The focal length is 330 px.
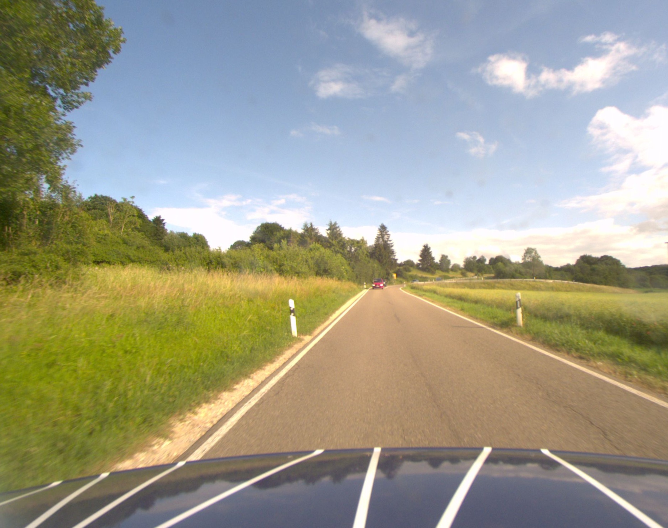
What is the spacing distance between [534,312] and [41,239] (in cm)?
1823

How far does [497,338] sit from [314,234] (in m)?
56.7

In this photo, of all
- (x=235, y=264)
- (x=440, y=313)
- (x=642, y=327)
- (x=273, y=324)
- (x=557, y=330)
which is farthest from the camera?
(x=235, y=264)

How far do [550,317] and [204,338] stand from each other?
9.92 metres

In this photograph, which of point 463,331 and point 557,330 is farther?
point 463,331

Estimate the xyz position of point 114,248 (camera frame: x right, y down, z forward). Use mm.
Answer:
(-25115, -1668, 42180)

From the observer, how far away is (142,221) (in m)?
51.0

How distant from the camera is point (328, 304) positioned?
19646 mm

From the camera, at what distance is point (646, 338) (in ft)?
19.5

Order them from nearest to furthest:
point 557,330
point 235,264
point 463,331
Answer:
point 557,330 → point 463,331 → point 235,264

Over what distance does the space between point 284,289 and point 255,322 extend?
6125 millimetres

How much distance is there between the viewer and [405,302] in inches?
867

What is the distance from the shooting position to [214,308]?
10160 mm

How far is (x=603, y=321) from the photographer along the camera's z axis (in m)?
7.65

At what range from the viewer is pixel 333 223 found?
63264mm

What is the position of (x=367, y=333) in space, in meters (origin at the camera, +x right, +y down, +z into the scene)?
(1.10, 2.20, 10.11)

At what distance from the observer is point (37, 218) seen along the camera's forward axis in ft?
47.0

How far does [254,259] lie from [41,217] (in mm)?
11279

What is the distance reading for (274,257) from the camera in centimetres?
2468

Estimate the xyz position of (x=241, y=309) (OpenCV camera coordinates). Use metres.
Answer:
(-2.83, 1.47, 10.70)

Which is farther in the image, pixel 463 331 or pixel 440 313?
pixel 440 313

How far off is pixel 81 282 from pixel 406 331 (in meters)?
11.5
